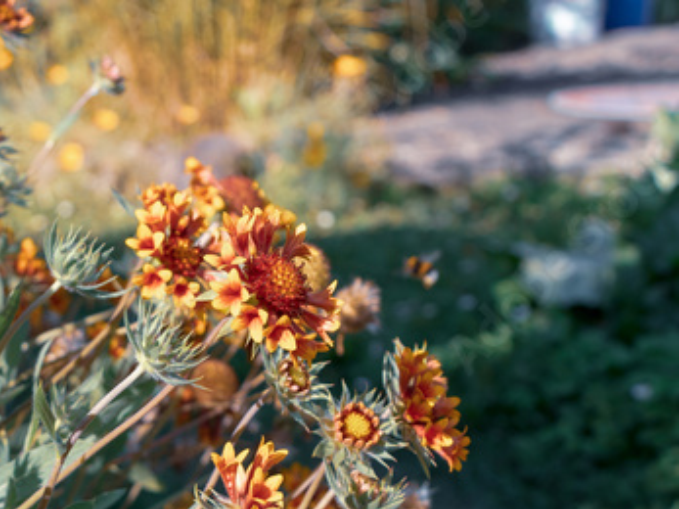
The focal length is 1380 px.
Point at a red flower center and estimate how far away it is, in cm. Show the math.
Pixel: (276, 282)
Opposite edges: (251, 259), (302, 306)
Size in the image = √((302 − 251)² + (306 − 259)²) = 69 px
Physical size ≈ 2.3 cm
Distance from the camera = focal length × physical size ÷ size in the image = 1380 × 2.3 ÷ 69 = 46.0 cm
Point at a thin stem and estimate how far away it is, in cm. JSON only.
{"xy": [38, 494], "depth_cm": 47.6}
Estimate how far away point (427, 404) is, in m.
0.483
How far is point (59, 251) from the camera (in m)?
0.494
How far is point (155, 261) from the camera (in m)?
0.485
